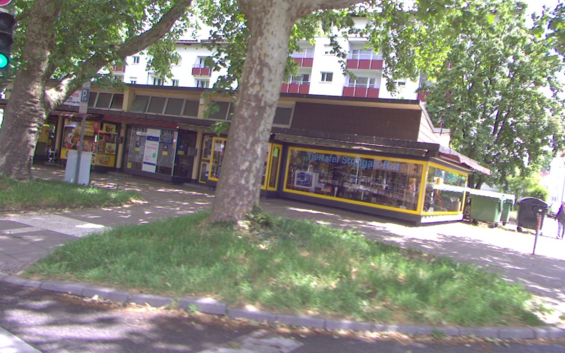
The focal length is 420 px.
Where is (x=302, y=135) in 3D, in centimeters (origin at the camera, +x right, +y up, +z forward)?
(73, 138, 1468)

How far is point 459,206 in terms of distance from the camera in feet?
56.3

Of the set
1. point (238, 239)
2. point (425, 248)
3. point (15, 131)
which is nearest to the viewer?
point (238, 239)

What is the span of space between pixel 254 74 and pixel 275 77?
1.16ft

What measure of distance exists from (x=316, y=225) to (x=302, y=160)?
7444 millimetres

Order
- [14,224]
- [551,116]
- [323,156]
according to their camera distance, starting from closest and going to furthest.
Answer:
[14,224]
[323,156]
[551,116]

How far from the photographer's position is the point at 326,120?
15726mm

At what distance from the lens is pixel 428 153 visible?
12811mm

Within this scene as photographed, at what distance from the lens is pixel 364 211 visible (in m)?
13.9

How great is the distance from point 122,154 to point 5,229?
13.7m

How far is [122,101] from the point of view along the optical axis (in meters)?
21.2

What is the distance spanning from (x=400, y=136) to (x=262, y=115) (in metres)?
8.50

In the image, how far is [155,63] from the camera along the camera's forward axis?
980 inches

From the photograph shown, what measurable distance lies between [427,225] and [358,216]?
8.00 ft

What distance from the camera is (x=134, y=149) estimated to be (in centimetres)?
1912

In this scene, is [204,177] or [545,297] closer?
[545,297]

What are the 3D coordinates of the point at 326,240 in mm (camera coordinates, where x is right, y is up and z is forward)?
(722, -1013, 6832)

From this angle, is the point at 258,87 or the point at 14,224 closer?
the point at 258,87

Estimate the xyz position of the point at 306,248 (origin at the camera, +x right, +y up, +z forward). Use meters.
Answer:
(0.38, -1.06, 6.47)

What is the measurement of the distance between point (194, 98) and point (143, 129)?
9.51 ft

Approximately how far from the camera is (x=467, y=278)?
607 centimetres

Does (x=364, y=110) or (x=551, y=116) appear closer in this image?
(x=364, y=110)

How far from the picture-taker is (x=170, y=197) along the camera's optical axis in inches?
517
